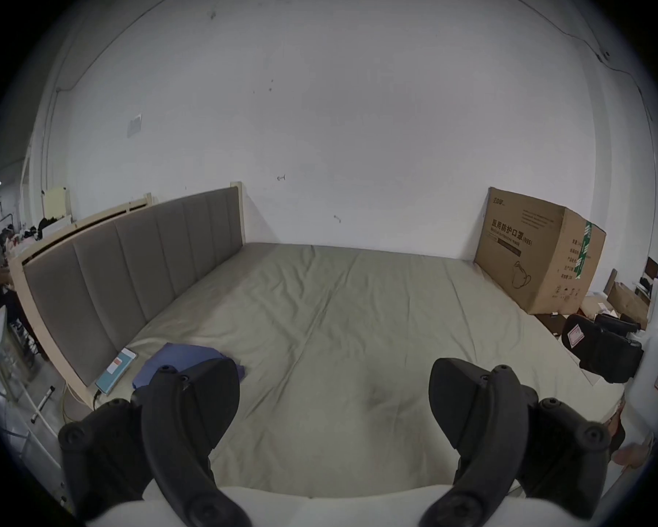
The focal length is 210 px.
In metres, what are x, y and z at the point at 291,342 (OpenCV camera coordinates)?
(-0.100, 0.209, 0.523)

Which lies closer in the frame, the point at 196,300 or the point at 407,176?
the point at 196,300

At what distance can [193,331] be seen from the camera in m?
0.514

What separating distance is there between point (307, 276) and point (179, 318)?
0.522 meters

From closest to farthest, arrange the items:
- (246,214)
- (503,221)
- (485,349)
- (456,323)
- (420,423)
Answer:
(420,423) → (485,349) → (456,323) → (503,221) → (246,214)

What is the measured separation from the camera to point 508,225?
0.824 meters

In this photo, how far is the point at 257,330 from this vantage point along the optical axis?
55.3cm

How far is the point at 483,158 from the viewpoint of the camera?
901 millimetres

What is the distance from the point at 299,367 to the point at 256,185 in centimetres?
104.4

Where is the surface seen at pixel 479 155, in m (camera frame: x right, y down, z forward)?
(0.874, -0.645, 0.899)

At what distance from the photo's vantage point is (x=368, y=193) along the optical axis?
3.570ft

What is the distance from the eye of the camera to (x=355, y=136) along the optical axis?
38.24 inches

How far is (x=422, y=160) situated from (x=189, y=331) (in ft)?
4.233

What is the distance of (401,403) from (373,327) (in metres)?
0.255

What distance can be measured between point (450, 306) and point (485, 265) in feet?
2.040

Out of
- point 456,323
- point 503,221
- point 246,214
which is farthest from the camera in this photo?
point 246,214

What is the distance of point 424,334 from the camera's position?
1.822 feet

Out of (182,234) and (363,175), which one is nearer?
(182,234)

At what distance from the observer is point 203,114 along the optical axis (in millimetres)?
958

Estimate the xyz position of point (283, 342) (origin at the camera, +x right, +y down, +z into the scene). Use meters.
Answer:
(-0.123, 0.210, 0.517)

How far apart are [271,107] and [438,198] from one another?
42.72 inches

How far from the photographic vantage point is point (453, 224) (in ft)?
3.588
